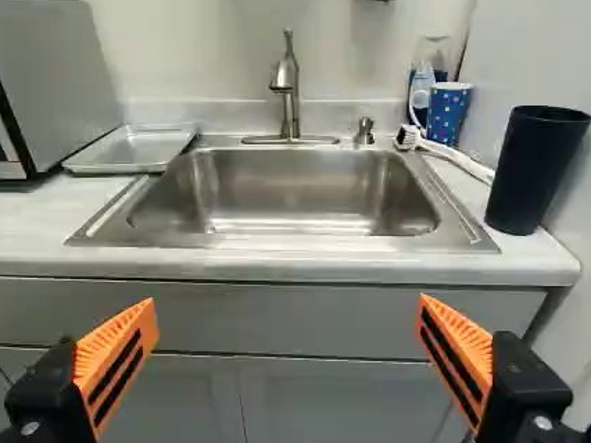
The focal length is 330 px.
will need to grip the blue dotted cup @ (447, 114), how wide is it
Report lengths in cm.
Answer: It's about 8.4 centimeters across.
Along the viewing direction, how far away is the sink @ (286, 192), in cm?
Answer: About 90.1 centimeters from the camera.
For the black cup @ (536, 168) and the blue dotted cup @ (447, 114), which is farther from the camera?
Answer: That would be the blue dotted cup.
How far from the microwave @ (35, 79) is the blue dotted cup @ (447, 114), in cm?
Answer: Looks like 86.7 centimeters.
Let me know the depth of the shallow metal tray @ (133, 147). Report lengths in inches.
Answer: Looks like 33.6 inches.
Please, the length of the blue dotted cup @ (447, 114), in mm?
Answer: Around 136 millimeters long.
